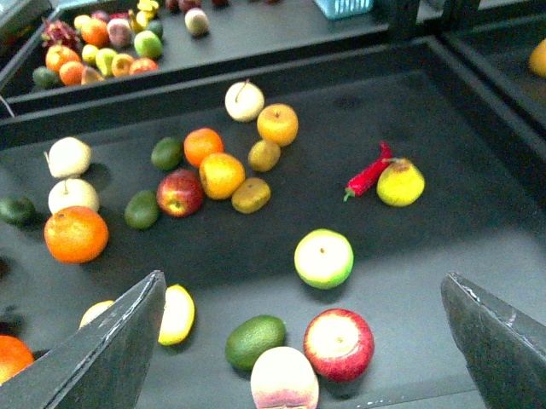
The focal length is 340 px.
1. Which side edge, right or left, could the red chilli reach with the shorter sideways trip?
right
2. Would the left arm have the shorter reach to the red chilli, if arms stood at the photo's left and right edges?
no
